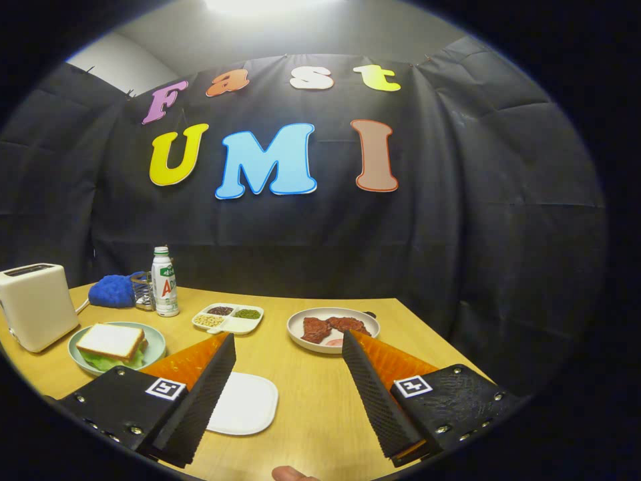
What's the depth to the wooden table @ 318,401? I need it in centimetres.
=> Approx. 21.9cm.
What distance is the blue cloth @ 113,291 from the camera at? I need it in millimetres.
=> Approx. 382mm.
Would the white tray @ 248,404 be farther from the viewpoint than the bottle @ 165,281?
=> No.
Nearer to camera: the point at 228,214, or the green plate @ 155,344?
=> The green plate @ 155,344.
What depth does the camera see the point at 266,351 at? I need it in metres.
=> Approx. 0.357m.
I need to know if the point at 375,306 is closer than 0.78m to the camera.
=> Yes.
